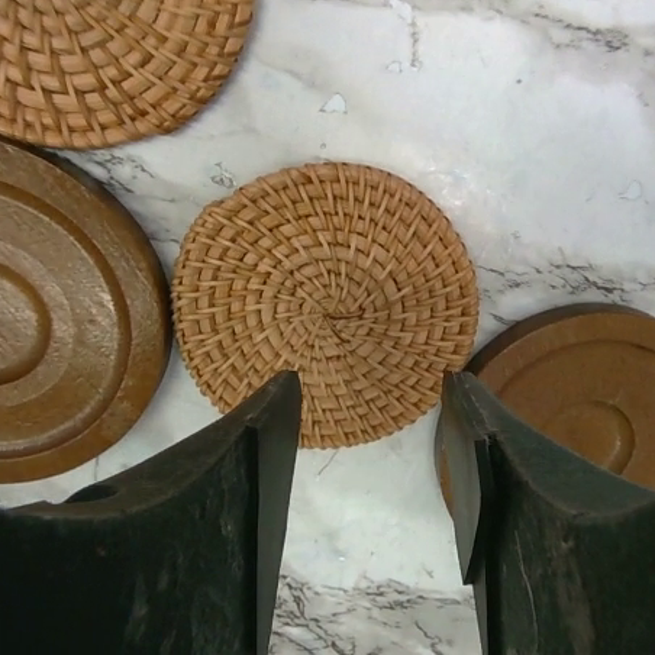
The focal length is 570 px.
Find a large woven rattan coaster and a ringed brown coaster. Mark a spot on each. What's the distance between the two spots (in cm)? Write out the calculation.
Large woven rattan coaster: at (328, 271), depth ≈ 18.2 cm
Ringed brown coaster: at (51, 320), depth ≈ 17.4 cm
Gap in the image plane ≈ 8.6 cm
Depth gap = 18.2 − 17.4 = 0.8 cm
Total distance = √(gap in the image plane² + depth gap²) = √(8.6² + 0.8²) = 8.6 cm
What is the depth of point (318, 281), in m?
0.182
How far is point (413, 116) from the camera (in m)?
0.176
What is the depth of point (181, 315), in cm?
18.0
